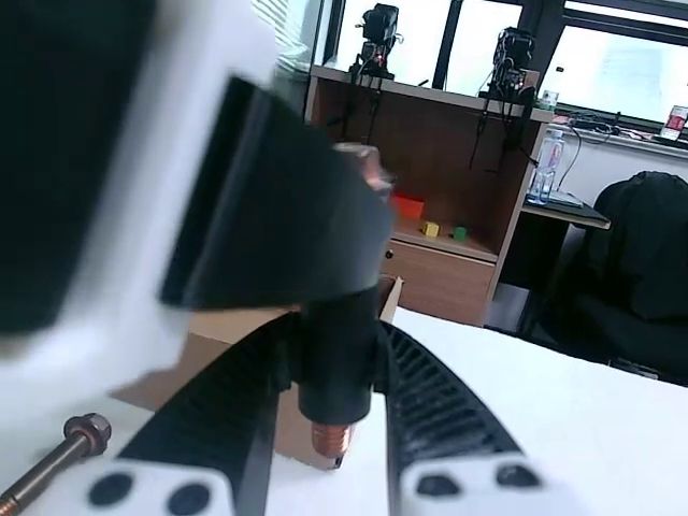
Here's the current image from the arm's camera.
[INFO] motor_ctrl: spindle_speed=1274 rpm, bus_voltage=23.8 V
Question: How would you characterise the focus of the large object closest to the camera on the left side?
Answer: It is heavily blurred and out of focus.

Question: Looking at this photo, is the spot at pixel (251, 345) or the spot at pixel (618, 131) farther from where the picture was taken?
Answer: The spot at pixel (618, 131)

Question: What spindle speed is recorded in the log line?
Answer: The recorded spindle speed is 1274 rpm.

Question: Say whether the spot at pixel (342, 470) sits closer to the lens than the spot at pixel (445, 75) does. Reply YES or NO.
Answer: YES

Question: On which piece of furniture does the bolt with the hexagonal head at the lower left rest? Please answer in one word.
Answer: Table

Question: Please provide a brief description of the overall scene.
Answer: A black gripper is holding a dark cylindrical piece with a copper-coloured threaded end above a white table, where a bolt and an open cardboard box can also be seen. In the background, a wooden cabinet with small coloured items on its shelf stands before bright windows, with a dark chair-like shape to the right.

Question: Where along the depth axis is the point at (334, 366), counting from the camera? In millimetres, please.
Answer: 122 millimeters

